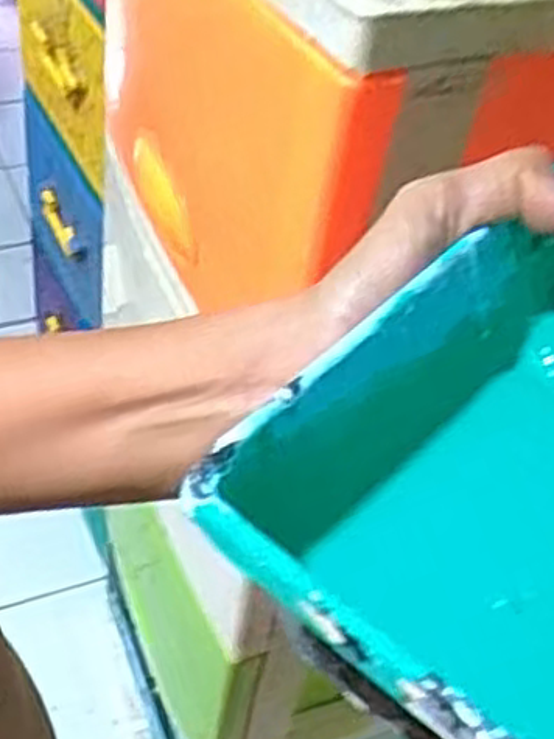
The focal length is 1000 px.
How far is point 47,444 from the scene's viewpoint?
0.950 feet

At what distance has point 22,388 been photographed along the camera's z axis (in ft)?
0.956

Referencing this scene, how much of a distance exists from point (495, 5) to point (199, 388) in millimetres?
280

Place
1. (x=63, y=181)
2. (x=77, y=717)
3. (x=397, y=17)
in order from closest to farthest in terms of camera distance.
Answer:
(x=397, y=17), (x=63, y=181), (x=77, y=717)

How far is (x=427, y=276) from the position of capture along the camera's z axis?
27.0cm

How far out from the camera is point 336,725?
42.92 inches

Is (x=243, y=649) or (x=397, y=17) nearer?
(x=397, y=17)

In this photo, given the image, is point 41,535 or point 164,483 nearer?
point 164,483

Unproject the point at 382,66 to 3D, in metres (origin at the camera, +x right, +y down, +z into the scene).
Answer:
(0.048, -0.140, 0.459)

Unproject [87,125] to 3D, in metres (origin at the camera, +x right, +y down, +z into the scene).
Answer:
(-0.206, -0.267, 1.066)

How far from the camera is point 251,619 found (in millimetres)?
841

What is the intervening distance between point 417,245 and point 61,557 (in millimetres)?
1349

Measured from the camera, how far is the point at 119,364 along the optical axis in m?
0.289

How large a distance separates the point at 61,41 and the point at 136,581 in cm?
69.3

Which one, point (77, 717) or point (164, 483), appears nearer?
point (164, 483)

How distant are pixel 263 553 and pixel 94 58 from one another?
0.905 meters

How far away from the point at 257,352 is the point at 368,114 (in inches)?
9.18

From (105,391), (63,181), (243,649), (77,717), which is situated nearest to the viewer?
(105,391)

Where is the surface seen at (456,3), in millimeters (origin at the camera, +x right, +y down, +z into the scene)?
(82, -167, 453)

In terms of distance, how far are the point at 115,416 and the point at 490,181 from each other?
0.414ft

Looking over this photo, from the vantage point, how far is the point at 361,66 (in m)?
0.455

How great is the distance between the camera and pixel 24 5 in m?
1.120

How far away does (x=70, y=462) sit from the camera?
0.951 feet
